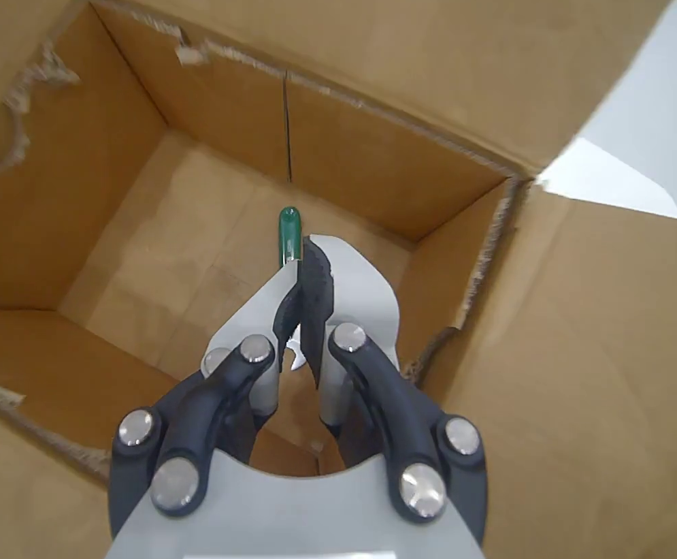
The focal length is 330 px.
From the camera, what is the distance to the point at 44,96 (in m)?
0.185

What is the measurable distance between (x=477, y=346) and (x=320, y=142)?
17.3cm

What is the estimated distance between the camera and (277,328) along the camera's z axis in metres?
0.099

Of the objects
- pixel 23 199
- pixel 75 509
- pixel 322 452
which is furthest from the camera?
pixel 322 452

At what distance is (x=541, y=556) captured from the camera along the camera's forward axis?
12.9cm

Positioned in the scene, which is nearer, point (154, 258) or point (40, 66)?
point (40, 66)

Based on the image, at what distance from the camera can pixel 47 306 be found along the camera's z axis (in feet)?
0.902

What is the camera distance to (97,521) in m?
0.131

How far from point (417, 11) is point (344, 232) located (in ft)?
0.658

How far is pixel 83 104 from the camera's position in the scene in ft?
0.698

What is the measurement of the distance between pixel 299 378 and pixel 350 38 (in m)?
0.265

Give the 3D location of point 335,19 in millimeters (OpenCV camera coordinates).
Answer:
(-1, -138, 163)

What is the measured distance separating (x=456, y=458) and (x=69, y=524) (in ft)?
0.549

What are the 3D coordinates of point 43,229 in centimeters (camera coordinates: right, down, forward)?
(-24.3, -4.0, 23.8)

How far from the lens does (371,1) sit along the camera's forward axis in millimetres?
152

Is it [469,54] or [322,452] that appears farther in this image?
[322,452]

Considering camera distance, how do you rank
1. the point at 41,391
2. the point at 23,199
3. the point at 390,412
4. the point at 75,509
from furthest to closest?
the point at 23,199
the point at 41,391
the point at 75,509
the point at 390,412

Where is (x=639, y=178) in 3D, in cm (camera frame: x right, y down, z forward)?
(34.8, -11.6, 37.7)

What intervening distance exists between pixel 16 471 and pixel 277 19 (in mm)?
265

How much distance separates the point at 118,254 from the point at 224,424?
0.306 metres

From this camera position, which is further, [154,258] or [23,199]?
[154,258]

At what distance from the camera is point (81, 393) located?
0.616 feet

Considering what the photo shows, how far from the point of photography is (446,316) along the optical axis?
0.601 ft
